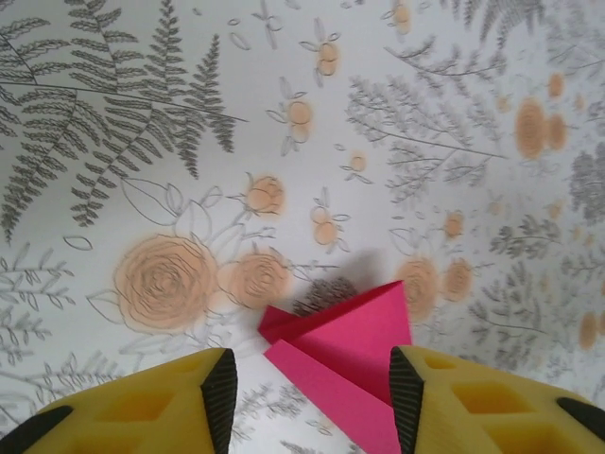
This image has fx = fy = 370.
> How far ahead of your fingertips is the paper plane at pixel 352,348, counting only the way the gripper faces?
2.5 inches
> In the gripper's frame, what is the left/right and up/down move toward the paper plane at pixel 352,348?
0.8 inches right, 2.2 inches down
